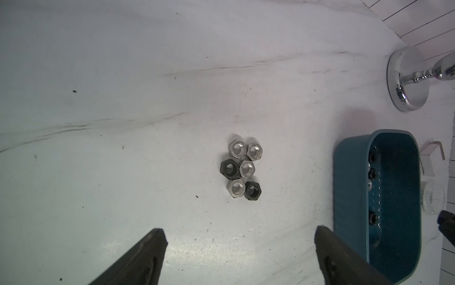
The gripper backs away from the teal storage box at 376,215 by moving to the left.
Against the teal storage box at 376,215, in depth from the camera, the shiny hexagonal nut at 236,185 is closer.
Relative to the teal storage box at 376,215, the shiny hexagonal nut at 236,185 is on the left in the image.
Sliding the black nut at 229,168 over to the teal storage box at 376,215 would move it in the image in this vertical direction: down.
